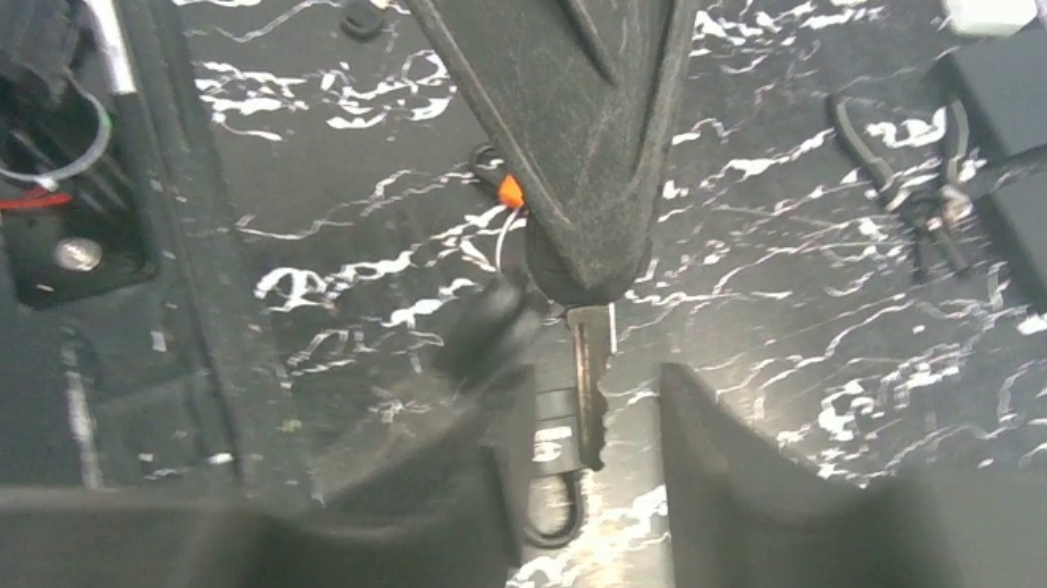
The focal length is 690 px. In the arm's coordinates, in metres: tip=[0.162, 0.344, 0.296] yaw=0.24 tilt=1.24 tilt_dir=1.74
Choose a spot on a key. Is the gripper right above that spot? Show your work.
Key: pixel (589, 319)
Going straight down, the gripper lands at: (493, 482)
Gap right in the image: about 0.001 m
Gap up in the image: about 0.006 m
Image right, in the arm's axes = (cos(yaw), sin(yaw)) = (cos(0.24), sin(0.24)) = (0.971, 0.238)
Image up, in the arm's axes = (-sin(yaw), cos(yaw)) = (-0.238, 0.971)
Move = gap right * image right + gap up * image up = 0.001 * (0.971, 0.238) + 0.006 * (-0.238, 0.971) = (0.000, 0.006) m
New position = tip + move = (0.162, 0.344) + (0.000, 0.006) = (0.162, 0.350) m
Length of the move = sqrt(0.000^2 + 0.006^2) = 0.006 m
Lined up (within 0.02 m)? 0.006 < 0.02, so yes
